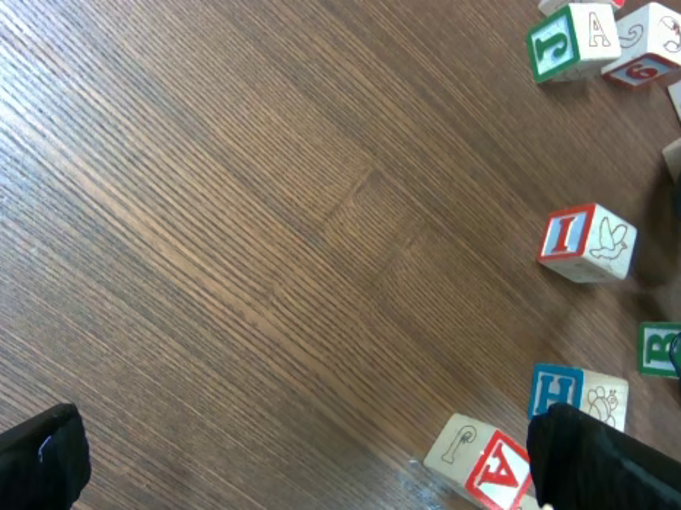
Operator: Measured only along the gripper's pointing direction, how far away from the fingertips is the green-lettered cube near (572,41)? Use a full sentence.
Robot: Along the gripper's pointing direction, the green-lettered cube near (572,41) lies ahead of the fingertips by 7.6 inches.
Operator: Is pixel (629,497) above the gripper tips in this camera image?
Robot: No.
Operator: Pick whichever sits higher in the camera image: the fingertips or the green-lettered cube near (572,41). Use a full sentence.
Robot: In the camera image, the green-lettered cube near (572,41) appears higher than the fingertips.
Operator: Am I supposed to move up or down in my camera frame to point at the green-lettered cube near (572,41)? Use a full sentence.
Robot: In this camera frame, the fingers aim at the green-lettered cube near (572,41) once they move up.
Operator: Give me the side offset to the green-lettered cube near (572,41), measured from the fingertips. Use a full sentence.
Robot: In the left-right direction, the green-lettered cube near (572,41) is displaced from the claw by 5.1 inches right.
